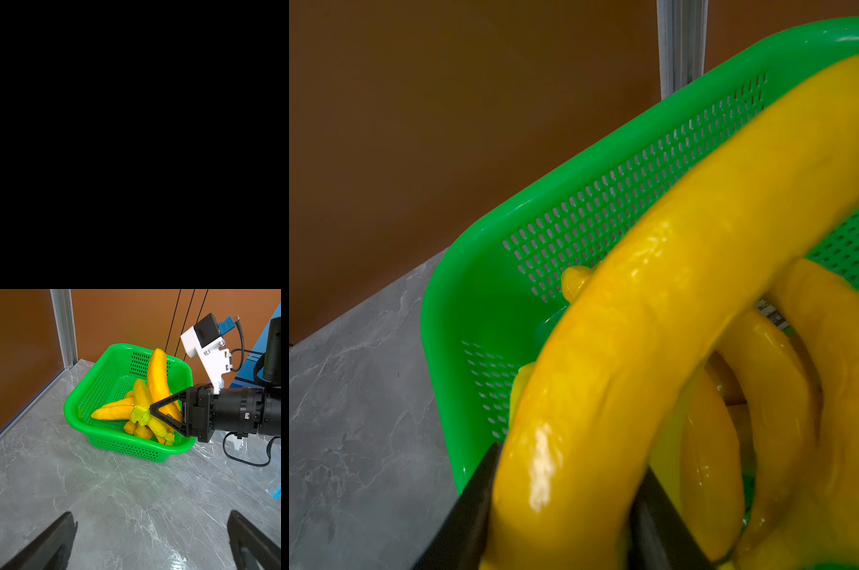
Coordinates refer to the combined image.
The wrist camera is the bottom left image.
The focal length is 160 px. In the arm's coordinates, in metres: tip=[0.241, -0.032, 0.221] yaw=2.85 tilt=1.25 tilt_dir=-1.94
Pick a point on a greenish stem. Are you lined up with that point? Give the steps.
Greenish stem: at (141, 413)
Going straight down, the gripper lands at: (120, 566)
Gap right in the picture ≈ 0.000 m
Gap up in the picture ≈ 0.187 m
Picture right, in the arm's axes = (cos(yaw), sin(yaw)) = (cos(2.85), sin(2.85)) = (-0.958, 0.287)
Picture up, in the arm's axes = (-sin(yaw), cos(yaw)) = (-0.287, -0.958)
Move = gap right × picture right + gap up × picture up = 0.000 × (-0.958, 0.287) + 0.187 × (-0.287, -0.958) = (-0.054, -0.179) m
Target = tip + move = (0.241, -0.032) + (-0.054, -0.179) = (0.187, -0.211) m
Length of the move = √((-0.054)² + (-0.179)²) = 0.187 m
Lined up (within 0.02 m)? 0.187 ≥ 0.02, so no
